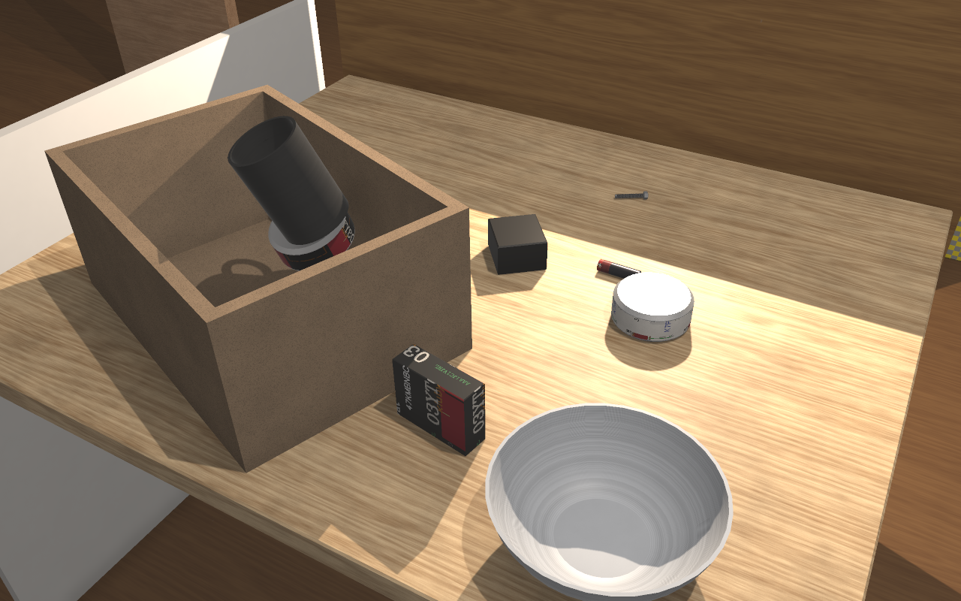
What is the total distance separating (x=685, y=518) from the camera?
26.66 inches

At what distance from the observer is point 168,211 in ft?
3.235

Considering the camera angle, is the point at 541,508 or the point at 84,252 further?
the point at 84,252

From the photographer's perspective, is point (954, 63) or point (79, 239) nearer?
point (79, 239)

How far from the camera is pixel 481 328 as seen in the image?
904mm

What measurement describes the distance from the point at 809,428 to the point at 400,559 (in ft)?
1.296

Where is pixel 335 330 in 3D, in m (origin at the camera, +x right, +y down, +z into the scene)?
(-0.126, 0.026, 0.737)

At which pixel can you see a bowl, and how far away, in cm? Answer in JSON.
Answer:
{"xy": [608, 502], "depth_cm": 71.1}

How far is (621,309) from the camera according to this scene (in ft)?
2.887

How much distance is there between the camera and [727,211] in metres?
1.091

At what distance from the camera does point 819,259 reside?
3.286 ft

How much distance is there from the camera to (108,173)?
0.918m

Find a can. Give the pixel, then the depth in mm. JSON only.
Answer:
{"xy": [652, 306], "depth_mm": 874}

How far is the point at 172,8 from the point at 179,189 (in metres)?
1.847

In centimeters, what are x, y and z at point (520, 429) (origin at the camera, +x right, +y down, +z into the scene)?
(3.3, 10.7, 70.0)

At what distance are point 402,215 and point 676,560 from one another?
418 millimetres

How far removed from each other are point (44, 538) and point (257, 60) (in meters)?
0.810

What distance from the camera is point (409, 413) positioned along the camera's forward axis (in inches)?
30.98

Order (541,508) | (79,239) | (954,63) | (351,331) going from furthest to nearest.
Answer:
(954,63) → (79,239) → (351,331) → (541,508)
